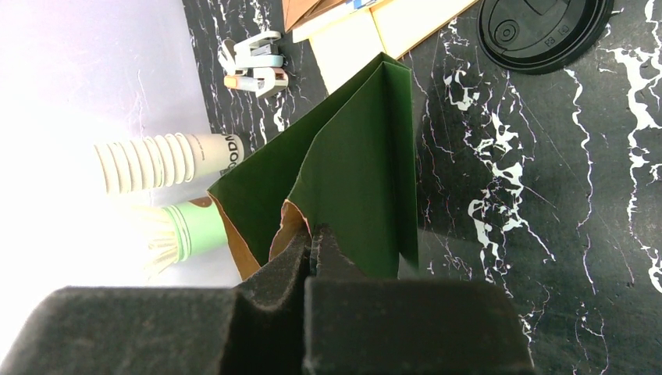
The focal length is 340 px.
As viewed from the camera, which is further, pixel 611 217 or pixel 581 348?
pixel 581 348

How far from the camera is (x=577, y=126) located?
276mm

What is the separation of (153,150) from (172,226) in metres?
0.137

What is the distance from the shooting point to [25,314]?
565mm

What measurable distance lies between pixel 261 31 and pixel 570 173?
479mm

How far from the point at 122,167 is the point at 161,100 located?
25.7cm

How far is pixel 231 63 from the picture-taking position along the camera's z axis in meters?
0.585

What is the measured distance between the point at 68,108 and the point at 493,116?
0.698 m

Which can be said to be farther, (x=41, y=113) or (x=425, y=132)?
(x=41, y=113)

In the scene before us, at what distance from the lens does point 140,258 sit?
58.2 centimetres

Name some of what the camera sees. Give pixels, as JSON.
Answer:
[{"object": "paper bag", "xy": [351, 180]}]

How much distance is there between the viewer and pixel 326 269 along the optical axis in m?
0.091

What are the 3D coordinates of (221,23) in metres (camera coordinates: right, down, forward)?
(-0.205, -0.311, 0.626)

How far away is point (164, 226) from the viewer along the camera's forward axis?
584 mm

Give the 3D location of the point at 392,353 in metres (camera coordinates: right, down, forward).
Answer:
(0.005, 0.014, 0.029)

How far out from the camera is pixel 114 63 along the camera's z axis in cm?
65.6

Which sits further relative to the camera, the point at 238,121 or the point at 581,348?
the point at 238,121

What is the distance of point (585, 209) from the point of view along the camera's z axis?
11.20 inches
